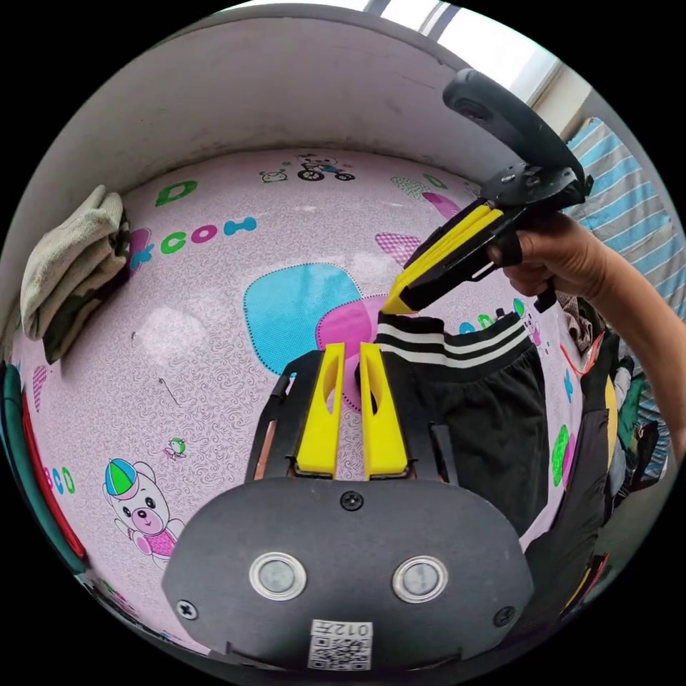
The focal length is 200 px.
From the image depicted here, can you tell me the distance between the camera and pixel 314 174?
35.5cm

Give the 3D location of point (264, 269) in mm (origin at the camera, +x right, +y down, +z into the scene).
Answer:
(-109, -107, 243)

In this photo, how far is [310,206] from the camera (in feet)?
1.011

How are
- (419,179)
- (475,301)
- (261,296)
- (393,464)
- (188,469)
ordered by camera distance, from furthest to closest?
(419,179) > (475,301) > (261,296) > (188,469) > (393,464)

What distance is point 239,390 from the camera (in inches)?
7.50

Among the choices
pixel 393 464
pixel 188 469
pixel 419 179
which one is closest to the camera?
pixel 393 464

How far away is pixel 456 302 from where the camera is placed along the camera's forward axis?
312mm

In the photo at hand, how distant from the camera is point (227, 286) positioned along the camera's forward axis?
0.223m

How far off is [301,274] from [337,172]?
0.357m

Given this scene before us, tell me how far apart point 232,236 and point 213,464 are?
0.305 metres

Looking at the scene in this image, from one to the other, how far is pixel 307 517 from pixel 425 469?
4.1 centimetres

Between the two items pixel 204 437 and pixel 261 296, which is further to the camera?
pixel 261 296

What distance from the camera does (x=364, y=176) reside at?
0.402m

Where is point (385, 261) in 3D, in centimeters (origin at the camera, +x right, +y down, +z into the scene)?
(6.3, -13.8, 29.8)

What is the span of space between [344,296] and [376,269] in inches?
3.09

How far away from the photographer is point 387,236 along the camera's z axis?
325 millimetres

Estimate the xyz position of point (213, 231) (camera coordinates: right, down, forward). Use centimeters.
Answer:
(-21.0, -18.5, 24.5)

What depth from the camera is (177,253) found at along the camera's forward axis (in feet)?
0.719

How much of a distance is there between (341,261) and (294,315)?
113 mm

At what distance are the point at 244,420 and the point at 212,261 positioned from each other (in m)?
0.216

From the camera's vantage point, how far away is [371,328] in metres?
0.251

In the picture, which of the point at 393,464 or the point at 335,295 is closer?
the point at 393,464

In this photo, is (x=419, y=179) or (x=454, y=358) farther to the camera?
(x=419, y=179)
